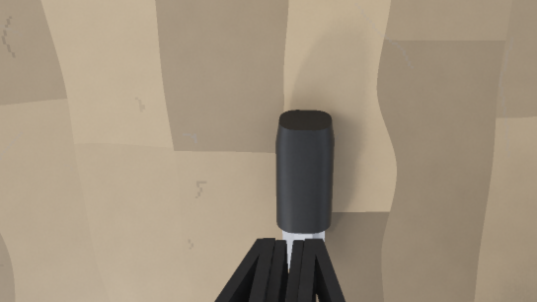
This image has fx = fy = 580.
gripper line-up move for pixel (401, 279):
3 centimeters to the right, 6 centimeters down.
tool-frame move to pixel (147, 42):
4 centimeters to the left, 2 centimeters up, 5 centimeters forward.
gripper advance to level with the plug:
4 centimeters.
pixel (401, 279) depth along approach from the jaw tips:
6 centimeters.
